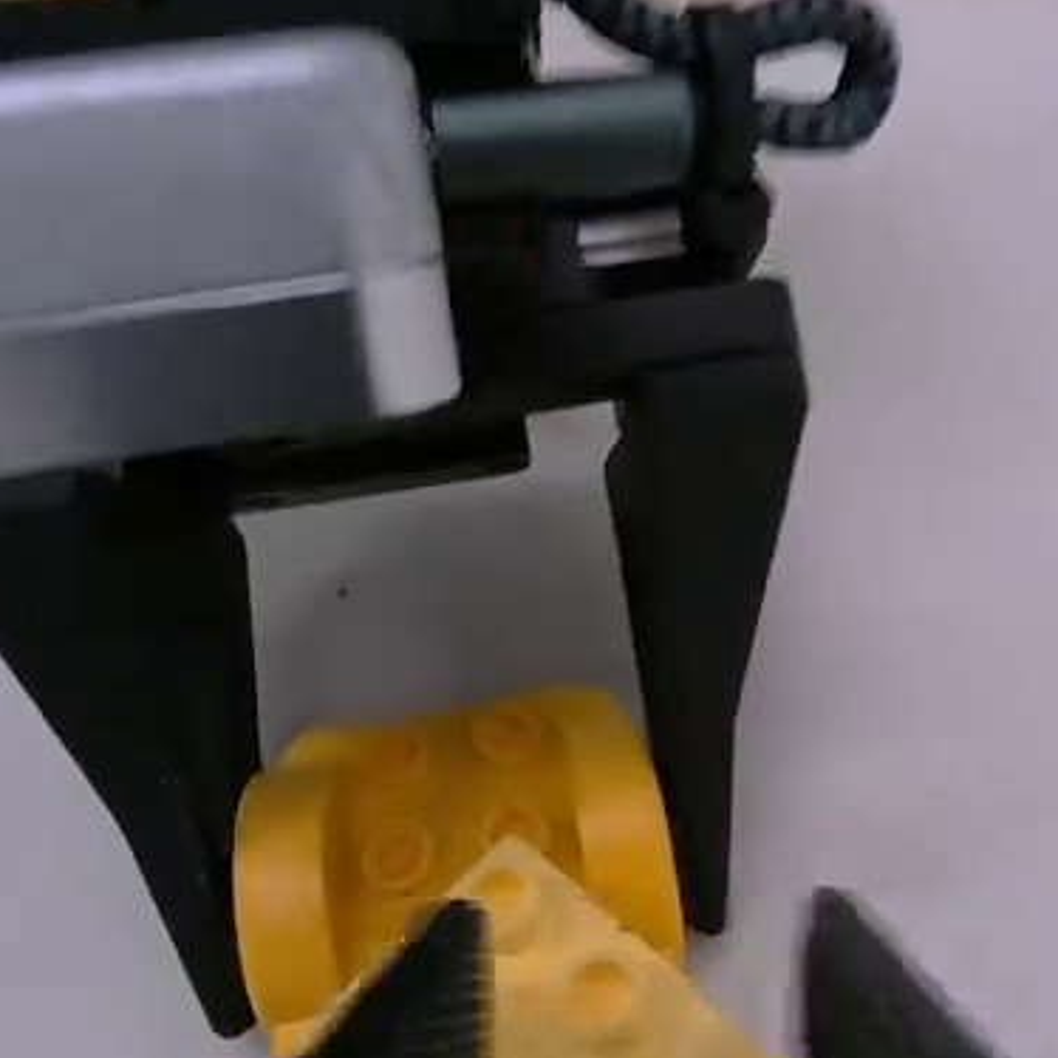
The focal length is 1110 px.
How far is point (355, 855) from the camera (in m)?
0.148
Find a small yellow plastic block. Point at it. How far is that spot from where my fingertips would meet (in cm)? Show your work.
Where the fingertips would meet: pixel (642, 954), depth ≈ 9.5 cm
Small yellow plastic block: pixel (369, 818), depth ≈ 15.2 cm
Forward = object depth - fingertip depth = 15.2 - 9.5 = 5.7 cm
Right of the fingertips ≈ -3.7 cm
Down from the fingertips ≈ 0.2 cm
Total distance = √(forward² + right² + down²) = √(5.7² + (-3.7)² + 0.2²) = 6.8 cm
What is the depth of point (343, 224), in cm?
7.1
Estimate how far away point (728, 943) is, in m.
0.164
